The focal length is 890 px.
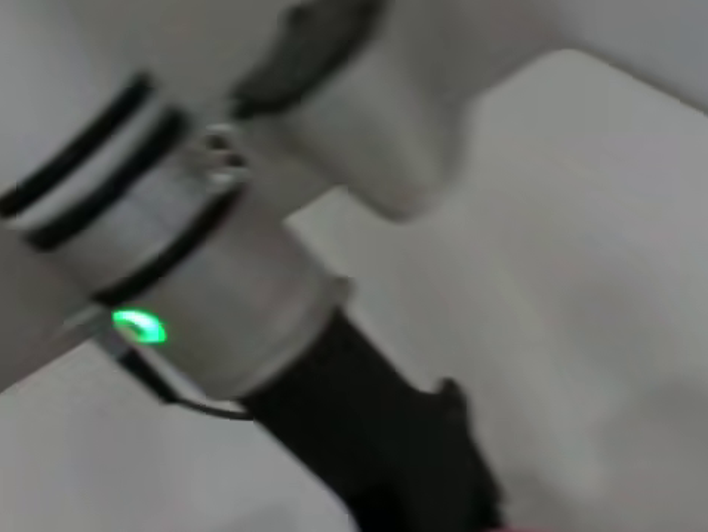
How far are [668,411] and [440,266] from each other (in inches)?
7.60

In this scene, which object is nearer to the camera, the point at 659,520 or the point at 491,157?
the point at 659,520

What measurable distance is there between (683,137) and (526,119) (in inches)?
4.87

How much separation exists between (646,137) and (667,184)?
5.2 cm

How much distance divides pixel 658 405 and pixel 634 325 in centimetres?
5.6

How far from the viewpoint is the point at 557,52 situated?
697 millimetres

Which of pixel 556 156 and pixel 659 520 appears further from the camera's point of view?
pixel 556 156

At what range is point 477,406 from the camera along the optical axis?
1.595 ft

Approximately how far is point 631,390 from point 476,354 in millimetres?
96

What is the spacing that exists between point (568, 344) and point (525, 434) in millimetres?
62

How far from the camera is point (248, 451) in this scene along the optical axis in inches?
21.17

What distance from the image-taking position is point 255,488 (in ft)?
1.684

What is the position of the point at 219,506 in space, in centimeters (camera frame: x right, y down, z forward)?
(-7.7, 13.8, 51.6)

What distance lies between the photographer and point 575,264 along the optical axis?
532mm

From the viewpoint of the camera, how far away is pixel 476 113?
0.690 m

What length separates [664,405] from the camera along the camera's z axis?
0.437 m

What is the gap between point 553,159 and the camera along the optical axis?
24.11 inches

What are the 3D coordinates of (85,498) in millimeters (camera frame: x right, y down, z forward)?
(-168, 146, 571)

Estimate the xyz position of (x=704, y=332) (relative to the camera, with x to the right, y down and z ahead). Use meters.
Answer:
(0.182, 0.035, 0.458)

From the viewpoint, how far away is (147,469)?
56.5 centimetres
